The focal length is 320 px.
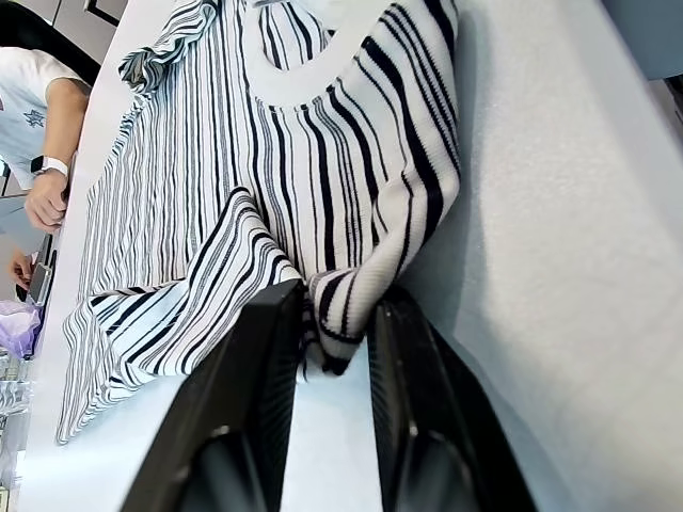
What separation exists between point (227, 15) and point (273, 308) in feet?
0.838

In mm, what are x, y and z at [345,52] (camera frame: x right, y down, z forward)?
(1, -82, 120)

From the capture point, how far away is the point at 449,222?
0.281 feet

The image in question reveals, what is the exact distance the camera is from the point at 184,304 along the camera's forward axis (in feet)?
0.521

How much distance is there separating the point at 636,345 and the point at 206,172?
207 mm

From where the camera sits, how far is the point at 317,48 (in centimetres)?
13.8

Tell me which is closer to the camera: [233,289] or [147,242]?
[233,289]

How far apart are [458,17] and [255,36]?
0.426ft

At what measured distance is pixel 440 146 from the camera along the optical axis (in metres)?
0.088

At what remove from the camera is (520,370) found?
76mm

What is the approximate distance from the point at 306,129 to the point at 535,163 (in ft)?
0.290

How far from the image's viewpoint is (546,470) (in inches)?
2.74

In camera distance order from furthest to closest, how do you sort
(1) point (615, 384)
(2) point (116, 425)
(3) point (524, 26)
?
(2) point (116, 425), (3) point (524, 26), (1) point (615, 384)

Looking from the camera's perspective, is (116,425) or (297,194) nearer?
(297,194)

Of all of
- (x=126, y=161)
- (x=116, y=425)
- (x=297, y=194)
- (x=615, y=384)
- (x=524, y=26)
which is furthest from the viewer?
(x=126, y=161)

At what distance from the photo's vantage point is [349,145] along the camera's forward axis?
4.51 inches

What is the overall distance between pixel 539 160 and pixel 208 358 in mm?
90

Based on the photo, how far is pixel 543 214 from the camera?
78mm

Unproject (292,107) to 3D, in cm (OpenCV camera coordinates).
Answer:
(-2.2, -7.4, 14.3)

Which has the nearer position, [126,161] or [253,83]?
[253,83]

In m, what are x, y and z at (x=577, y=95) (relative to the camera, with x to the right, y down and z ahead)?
(0.057, -0.043, 0.078)

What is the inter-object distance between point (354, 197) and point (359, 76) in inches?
1.69

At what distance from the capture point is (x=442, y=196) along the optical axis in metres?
0.084
